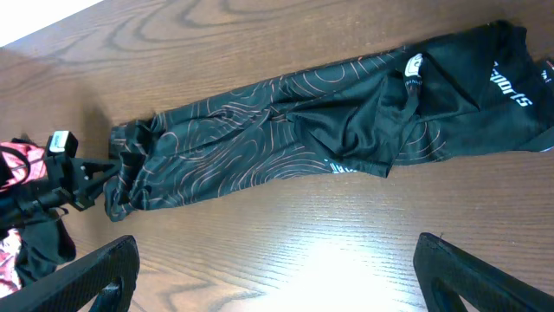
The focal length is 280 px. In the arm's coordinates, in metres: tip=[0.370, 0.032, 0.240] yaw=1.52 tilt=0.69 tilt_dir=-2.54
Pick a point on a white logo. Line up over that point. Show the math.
White logo: at (414, 63)
Spot straight below the gripper: (374, 206)
Offset right in the image: about 0.047 m
Offset up in the image: about 0.147 m
Image right, in the arm's axes = (cos(yaw), sin(yaw)) = (cos(1.52), sin(1.52)) = (0.051, 0.999)
Image up, in the arm's axes = (-sin(yaw), cos(yaw)) = (-0.999, 0.051)
Move = offset right * image right + offset up * image up = 0.047 * (0.051, 0.999) + 0.147 * (-0.999, 0.051) = (-0.144, 0.054) m
Target = tip + move = (0.370, 0.032) + (-0.144, 0.054) = (0.226, 0.086) m
Length of the move = sqrt((-0.144)^2 + 0.054^2) = 0.154 m
Lined up already (within 0.02 m)? 0.154 >= 0.02, so no
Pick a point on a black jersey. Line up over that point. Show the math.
Black jersey: at (437, 100)
Spot straight below the gripper: (374, 206)
Offset right in the image: about 0.066 m
Offset up in the image: about 0.107 m
Image right, in the arm's axes = (cos(yaw), sin(yaw)) = (cos(1.52), sin(1.52)) = (0.051, 0.999)
Image up, in the arm's axes = (-sin(yaw), cos(yaw)) = (-0.999, 0.051)
Move = offset right * image right + offset up * image up = 0.066 * (0.051, 0.999) + 0.107 * (-0.999, 0.051) = (-0.104, 0.071) m
Target = tip + move = (0.370, 0.032) + (-0.104, 0.071) = (0.266, 0.103) m
Length of the move = sqrt((-0.104)^2 + 0.071^2) = 0.126 m
Lined up already (within 0.02 m)? 0.126 >= 0.02, so no
